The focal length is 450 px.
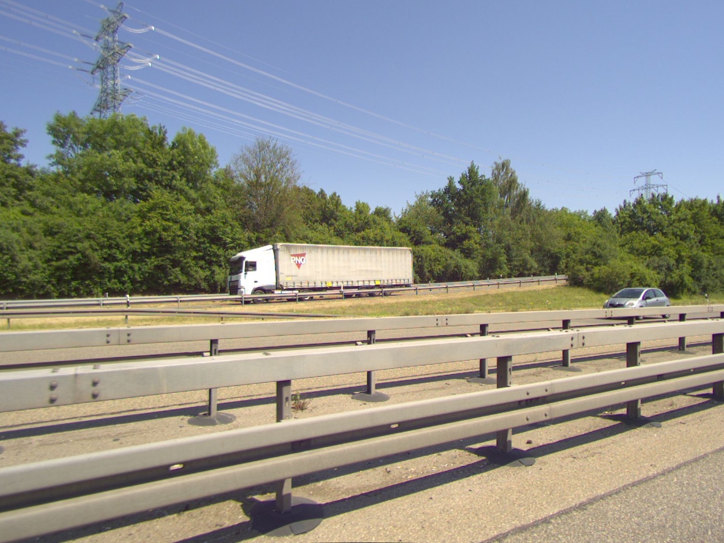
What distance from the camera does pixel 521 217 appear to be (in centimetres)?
6554

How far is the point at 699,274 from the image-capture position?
178 ft

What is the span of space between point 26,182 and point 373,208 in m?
33.8

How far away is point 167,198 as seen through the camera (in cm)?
3704

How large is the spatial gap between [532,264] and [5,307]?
68.7 meters

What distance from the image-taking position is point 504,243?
66.1 metres

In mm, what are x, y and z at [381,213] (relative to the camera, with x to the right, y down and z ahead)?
(2503, -7035, 56184)

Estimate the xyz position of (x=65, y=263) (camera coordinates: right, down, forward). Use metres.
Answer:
(-20.93, -0.54, 31.73)

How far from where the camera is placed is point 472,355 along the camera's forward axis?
11.5ft

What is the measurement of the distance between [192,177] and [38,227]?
13.1 m

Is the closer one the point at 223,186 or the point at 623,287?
the point at 223,186

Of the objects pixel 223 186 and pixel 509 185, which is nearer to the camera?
pixel 223 186

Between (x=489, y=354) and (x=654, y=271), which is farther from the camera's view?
(x=654, y=271)

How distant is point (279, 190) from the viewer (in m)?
43.3

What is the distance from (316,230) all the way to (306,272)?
44.6 feet

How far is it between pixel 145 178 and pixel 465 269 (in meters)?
38.2

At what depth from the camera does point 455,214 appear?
206 feet

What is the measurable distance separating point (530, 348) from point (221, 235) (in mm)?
37001

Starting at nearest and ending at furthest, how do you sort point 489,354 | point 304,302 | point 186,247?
point 489,354 < point 304,302 < point 186,247

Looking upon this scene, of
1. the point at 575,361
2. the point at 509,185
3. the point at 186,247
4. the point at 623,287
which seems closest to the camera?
the point at 575,361

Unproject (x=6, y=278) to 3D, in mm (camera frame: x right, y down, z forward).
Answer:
(-10455, 215, 13212)

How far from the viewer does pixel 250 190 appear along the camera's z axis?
43276 millimetres

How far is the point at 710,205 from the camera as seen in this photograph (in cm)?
6105
